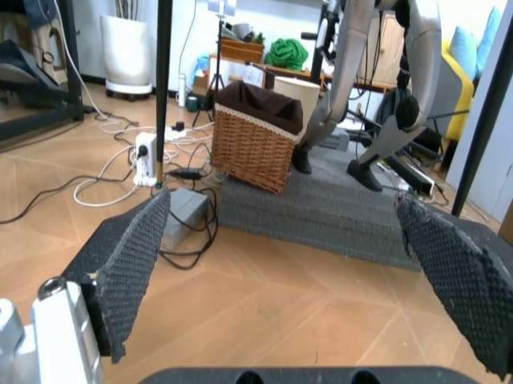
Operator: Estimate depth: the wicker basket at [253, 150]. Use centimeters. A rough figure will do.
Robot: 94 centimeters
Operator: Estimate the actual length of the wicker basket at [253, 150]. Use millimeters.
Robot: 285 millimeters
